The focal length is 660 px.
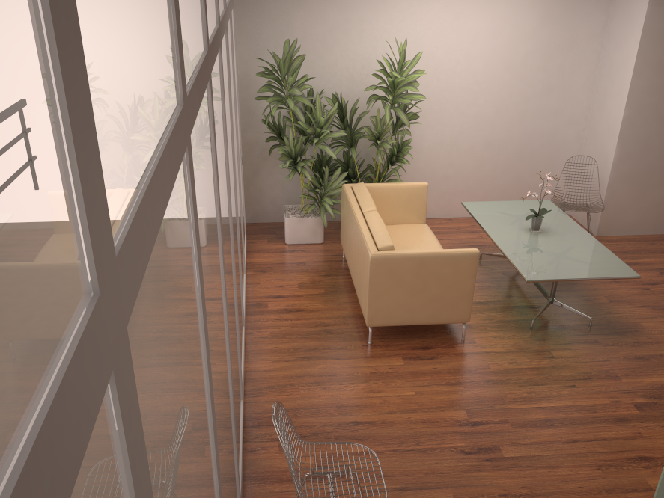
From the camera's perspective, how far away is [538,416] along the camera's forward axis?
14.9ft

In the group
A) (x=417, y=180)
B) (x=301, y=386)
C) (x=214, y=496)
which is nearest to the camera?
(x=214, y=496)

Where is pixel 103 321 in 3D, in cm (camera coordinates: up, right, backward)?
(-8, -25, -72)

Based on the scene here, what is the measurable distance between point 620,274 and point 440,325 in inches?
58.4

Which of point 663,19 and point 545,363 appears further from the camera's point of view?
point 663,19

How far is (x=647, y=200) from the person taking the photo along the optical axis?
24.7 feet

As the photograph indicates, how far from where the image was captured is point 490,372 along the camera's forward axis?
503 centimetres

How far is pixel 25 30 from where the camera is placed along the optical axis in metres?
0.55

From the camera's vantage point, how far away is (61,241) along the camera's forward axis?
2.01ft

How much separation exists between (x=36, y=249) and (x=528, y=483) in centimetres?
393

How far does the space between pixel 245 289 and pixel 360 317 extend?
3.92ft

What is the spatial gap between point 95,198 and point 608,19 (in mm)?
7804

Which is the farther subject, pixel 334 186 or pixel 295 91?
pixel 334 186

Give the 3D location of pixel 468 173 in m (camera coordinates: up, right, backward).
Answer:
(0.88, 1.61, -7.94)

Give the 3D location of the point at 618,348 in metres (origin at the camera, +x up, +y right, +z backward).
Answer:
(-0.81, 2.33, -5.38)

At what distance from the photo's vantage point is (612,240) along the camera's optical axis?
296 inches

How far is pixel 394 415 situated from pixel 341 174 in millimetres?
3181

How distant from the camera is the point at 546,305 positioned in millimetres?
5782

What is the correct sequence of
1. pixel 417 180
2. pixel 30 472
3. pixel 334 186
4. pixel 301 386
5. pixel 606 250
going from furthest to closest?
1. pixel 417 180
2. pixel 334 186
3. pixel 606 250
4. pixel 301 386
5. pixel 30 472

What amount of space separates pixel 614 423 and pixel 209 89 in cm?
353

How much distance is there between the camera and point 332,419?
4454 millimetres

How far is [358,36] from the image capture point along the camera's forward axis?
721 centimetres

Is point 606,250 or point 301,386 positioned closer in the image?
point 301,386
